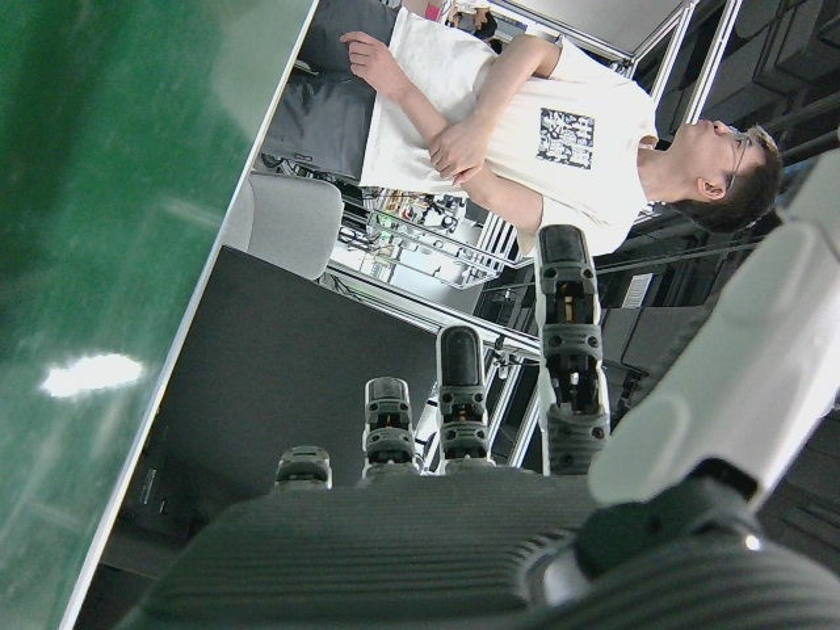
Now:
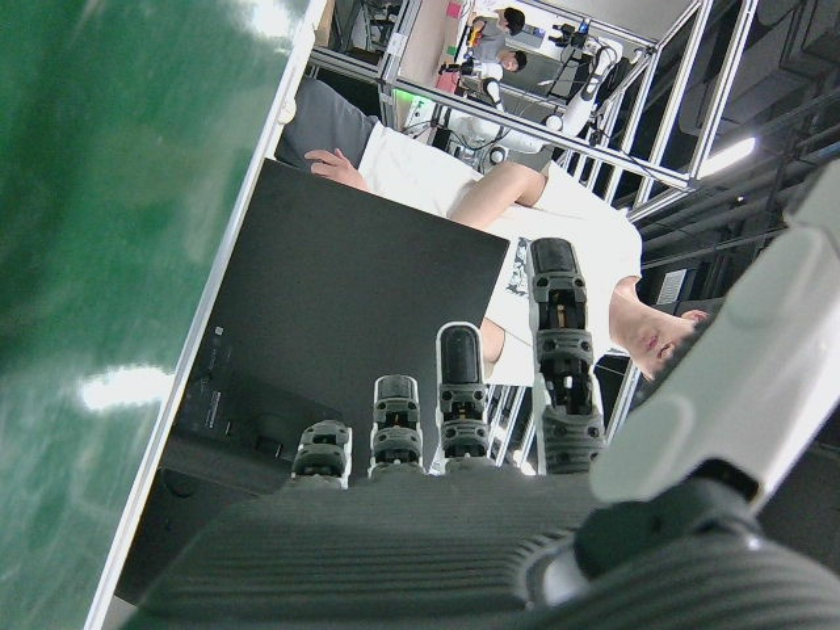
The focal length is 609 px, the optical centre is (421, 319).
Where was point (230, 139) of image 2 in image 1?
[106, 448]
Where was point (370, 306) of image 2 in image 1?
[310, 396]
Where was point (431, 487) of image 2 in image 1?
on the gripper
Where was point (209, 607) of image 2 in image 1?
on the gripper
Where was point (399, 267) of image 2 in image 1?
[340, 359]
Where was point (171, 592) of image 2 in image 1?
on the gripper
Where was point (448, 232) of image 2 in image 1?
[390, 329]
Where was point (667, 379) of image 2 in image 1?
on the gripper
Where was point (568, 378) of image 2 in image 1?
moved
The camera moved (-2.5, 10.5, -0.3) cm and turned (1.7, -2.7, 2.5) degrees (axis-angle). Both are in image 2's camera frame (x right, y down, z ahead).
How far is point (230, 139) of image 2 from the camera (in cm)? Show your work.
In image 1: (106, 448)
Lens distortion: small
With the camera's turn undone = (106, 448) rotated by (-1.7, 2.7, -2.5) degrees = (146, 477)
Shift in y = 477 - 139 = 338 px
Pixels from centre = 477 - 319 = 158 px
Depth = (focal length × move down - pixels from centre × move ahead) / shift = (609 × 10.5 - 158 × (-0.3)) / 338 = (6394.5 - (-47.4)) / 338 = 6441.9 / 338 = 19.1 cm
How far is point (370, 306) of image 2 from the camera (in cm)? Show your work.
In image 1: (310, 396)
Lens distortion: small
With the camera's turn undone = (310, 396) rotated by (-1.7, 2.7, -2.5) degrees = (343, 418)
Shift in y = 418 - 306 = 112 px
Pixels from centre = 418 - 319 = 99 px
Depth = (focal length × move down - pixels from centre × move ahead) / shift = (609 × 10.5 - 99 × (-0.3)) / 112 = (6394.5 - (-29.7)) / 112 = 6424.2 / 112 = 57.4 cm
